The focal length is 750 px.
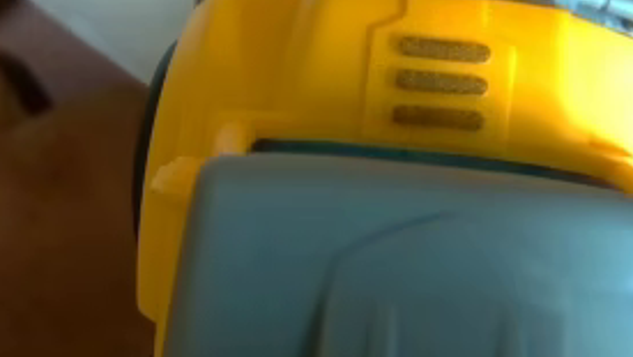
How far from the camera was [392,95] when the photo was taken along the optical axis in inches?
2.70

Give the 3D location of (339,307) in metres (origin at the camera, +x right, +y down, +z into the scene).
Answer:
(0.002, 0.010, 0.060)

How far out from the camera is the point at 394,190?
6.0 centimetres

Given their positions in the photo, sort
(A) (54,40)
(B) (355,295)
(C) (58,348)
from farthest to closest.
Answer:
(A) (54,40), (C) (58,348), (B) (355,295)

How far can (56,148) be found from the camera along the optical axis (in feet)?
0.44

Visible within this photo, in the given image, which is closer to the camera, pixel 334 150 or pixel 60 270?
pixel 334 150

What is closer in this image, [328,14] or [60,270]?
[328,14]

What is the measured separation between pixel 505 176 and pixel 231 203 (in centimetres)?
2.3

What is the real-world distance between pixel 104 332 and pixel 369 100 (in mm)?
73

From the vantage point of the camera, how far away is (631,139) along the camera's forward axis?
71mm

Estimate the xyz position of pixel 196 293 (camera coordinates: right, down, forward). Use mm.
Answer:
(-10, 9, 61)

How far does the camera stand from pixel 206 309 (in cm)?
6.1

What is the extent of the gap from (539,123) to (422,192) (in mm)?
16

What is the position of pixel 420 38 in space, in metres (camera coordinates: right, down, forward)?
(0.010, -0.013, 0.069)

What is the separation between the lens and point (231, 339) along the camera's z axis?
0.06 meters

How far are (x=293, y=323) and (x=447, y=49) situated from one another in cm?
2.9

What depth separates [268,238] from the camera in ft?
0.20

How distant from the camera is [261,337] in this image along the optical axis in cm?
6.1

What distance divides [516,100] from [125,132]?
87mm

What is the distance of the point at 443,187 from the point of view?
0.06 meters

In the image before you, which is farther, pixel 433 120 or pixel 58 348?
pixel 58 348

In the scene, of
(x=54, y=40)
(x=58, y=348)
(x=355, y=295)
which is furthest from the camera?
(x=54, y=40)
